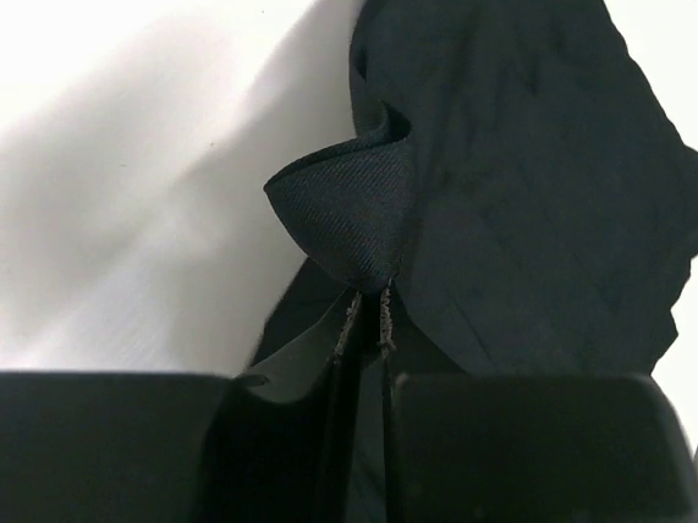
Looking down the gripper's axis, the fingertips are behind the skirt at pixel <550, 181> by 6 in.
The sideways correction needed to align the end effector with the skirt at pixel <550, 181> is 5 in to the right.
